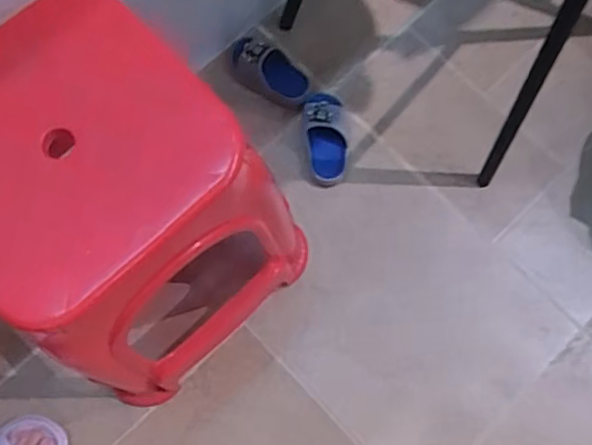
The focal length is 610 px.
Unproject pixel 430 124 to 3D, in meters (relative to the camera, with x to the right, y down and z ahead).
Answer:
(0.242, -0.177, 1.105)

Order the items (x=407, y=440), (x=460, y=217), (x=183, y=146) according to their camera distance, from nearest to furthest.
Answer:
(x=183, y=146), (x=407, y=440), (x=460, y=217)

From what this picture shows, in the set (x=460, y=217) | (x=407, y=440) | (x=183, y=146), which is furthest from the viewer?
(x=460, y=217)

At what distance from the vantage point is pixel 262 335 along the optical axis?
1.008 metres

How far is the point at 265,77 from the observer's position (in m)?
1.132

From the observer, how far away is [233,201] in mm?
647

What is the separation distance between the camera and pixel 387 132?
1.088 m

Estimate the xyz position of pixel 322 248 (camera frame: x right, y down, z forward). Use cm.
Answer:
(4.6, 4.6, 105.7)

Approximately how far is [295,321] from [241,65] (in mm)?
472

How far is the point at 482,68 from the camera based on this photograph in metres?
1.110

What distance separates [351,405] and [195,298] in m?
0.316

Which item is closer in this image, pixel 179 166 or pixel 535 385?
pixel 179 166

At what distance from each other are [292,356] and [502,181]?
47.3cm

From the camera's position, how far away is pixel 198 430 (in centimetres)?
99.7

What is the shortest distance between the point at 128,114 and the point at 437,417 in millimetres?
684

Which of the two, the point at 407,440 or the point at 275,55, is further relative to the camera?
the point at 275,55

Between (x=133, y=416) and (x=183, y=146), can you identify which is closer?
(x=183, y=146)

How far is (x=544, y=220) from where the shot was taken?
104.9 cm

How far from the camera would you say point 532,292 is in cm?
103.9

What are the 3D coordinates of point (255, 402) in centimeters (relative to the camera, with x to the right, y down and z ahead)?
(-6.6, 29.5, 100.3)

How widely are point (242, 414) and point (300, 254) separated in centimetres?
27.7

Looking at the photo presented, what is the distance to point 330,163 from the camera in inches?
42.56

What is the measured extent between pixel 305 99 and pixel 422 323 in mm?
444
